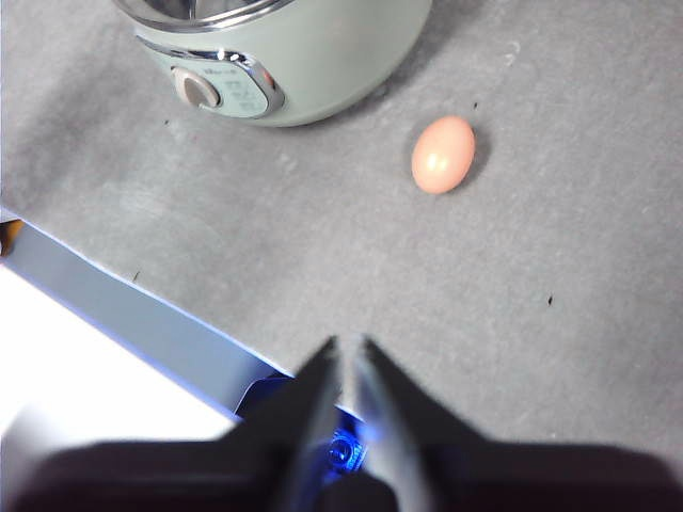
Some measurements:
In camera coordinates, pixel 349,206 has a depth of 0.396 meters.
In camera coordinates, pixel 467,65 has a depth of 0.401 meters.
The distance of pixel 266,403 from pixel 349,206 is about 0.313 meters.
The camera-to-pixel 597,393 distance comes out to 0.304 meters.
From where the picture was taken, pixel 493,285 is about 0.342 meters away.
